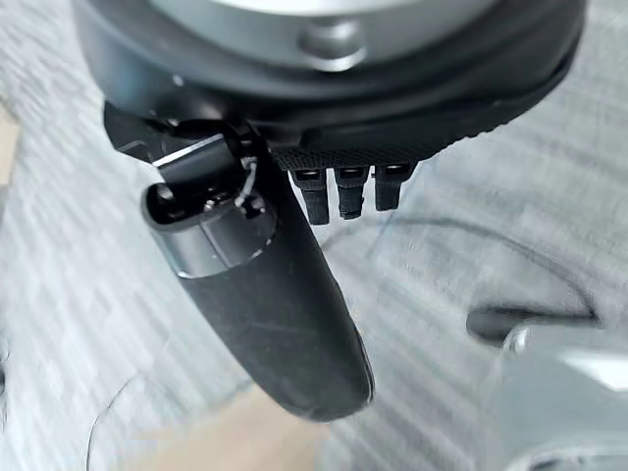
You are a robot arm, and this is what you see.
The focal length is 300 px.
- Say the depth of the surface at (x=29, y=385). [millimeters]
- 1349 mm
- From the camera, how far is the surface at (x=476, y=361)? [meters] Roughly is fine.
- 0.54 m
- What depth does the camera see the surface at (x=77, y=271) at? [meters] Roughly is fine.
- 1.21 m
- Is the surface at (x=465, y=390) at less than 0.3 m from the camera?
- Nope
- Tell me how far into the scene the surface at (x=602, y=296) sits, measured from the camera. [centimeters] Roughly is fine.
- 47 cm
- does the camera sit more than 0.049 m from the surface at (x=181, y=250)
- Yep
